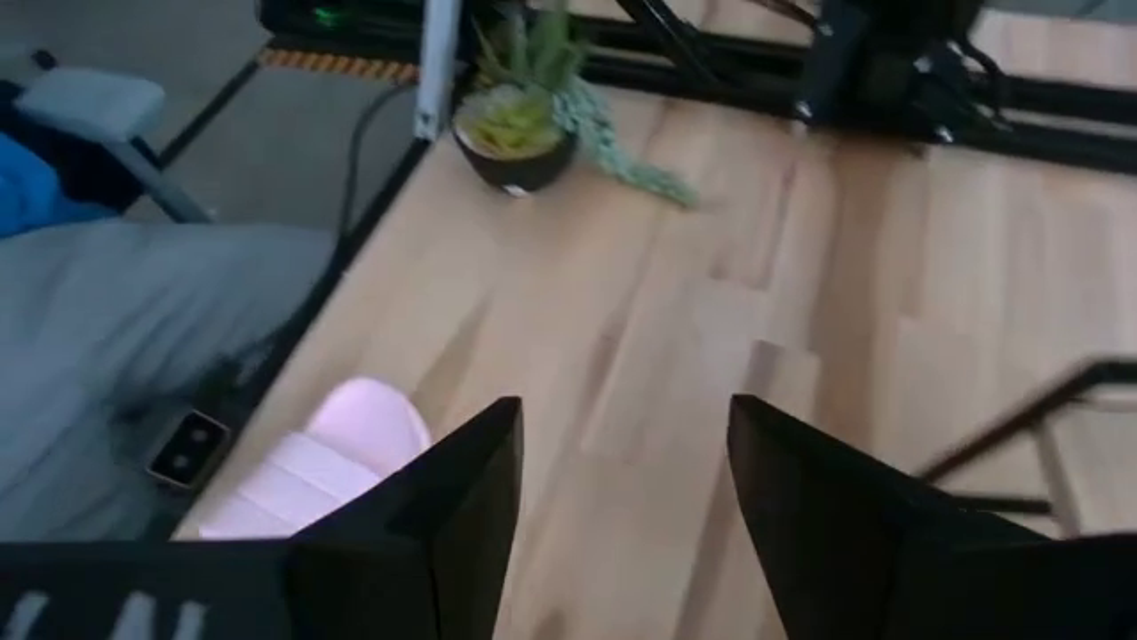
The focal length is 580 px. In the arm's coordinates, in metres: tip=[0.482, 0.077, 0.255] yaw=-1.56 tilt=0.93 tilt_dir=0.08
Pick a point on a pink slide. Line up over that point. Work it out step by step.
Pink slide: at (365, 434)
Spot straight below the gripper: (642, 600)
Error right in the image ≈ -0.168 m
Error up in the image ≈ 0.091 m
Image right, in the arm's axes = (cos(yaw), sin(yaw)) = (cos(-1.56), sin(-1.56)) = (0.011, -1.000)
Image up, in the arm's axes = (-sin(yaw), cos(yaw)) = (1.000, 0.011)
Move = error right × image right + error up × image up = -0.168 × (0.011, -1.000) + 0.091 × (1.000, 0.011) = (0.089, 0.169) m
Target = tip + move = (0.482, 0.077) + (0.089, 0.169) = (0.571, 0.246) m
Distance to move = √(0.089² + 0.169²) = 0.191 m
Already lined up (within 0.02 m)? 0.191 ≥ 0.02, so no
